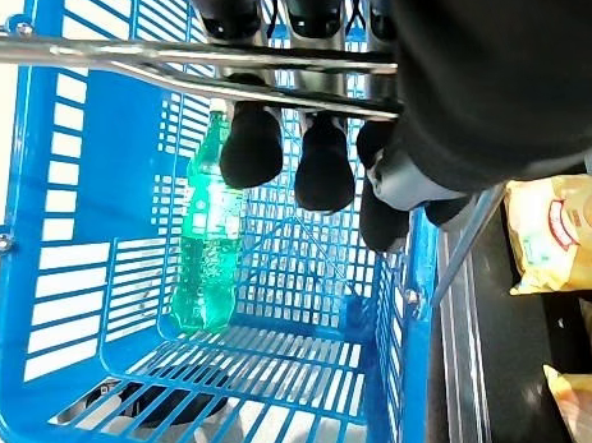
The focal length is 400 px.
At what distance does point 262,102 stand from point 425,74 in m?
0.06

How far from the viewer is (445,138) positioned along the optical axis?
69 millimetres

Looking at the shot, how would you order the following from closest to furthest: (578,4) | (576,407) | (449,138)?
(578,4) → (449,138) → (576,407)

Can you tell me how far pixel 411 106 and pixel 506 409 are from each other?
0.48 meters

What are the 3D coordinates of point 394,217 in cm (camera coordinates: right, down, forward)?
(3.2, -0.1, 12.6)

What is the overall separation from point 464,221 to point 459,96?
0.08 metres

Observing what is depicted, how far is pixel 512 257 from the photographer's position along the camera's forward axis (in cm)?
48.3

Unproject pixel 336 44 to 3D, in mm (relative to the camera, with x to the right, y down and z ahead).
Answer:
(11, -49, 109)

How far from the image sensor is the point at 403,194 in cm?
10.2

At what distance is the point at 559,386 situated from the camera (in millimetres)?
426

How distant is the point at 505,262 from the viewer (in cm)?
48.1

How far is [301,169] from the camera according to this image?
126 mm

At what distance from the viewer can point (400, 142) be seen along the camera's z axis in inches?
3.48

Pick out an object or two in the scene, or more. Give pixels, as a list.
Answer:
- green bottle [206, 252]

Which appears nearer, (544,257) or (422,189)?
(422,189)

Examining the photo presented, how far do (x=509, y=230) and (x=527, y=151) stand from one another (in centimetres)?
47.3

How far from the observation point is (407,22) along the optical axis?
0.06 metres

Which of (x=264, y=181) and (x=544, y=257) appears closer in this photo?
(x=264, y=181)
